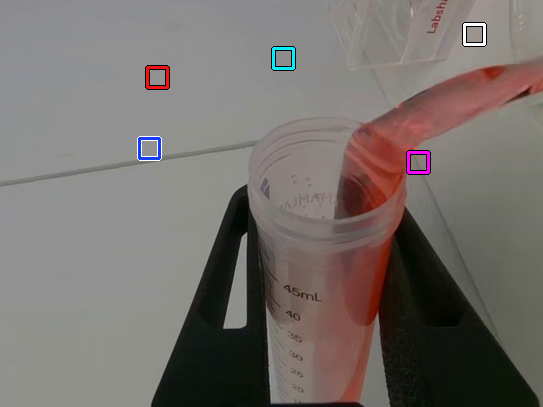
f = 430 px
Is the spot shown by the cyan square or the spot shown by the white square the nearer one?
the spot shown by the white square

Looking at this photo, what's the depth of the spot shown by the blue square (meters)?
about 0.39 metres

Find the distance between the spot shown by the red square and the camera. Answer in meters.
about 0.44 metres

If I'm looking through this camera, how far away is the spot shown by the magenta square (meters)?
about 0.40 metres

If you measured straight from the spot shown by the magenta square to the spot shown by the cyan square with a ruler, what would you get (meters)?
about 0.18 metres

